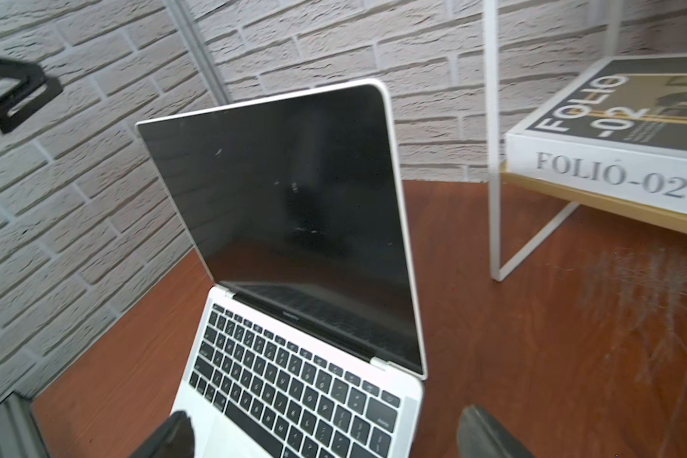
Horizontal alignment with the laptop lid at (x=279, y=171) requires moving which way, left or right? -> Left for the laptop lid at (x=279, y=171).
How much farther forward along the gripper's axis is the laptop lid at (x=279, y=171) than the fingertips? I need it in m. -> 0.177 m forward.
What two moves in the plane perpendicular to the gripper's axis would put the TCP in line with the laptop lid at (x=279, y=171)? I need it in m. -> Move 0.040 m left and 0.023 m up.
